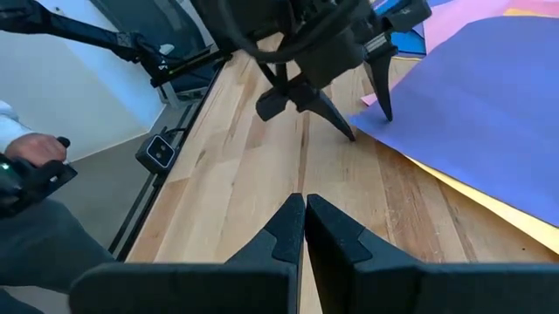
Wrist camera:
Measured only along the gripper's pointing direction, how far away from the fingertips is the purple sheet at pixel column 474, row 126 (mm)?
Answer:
163mm.
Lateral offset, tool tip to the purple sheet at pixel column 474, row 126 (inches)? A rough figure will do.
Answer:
Right 7in.
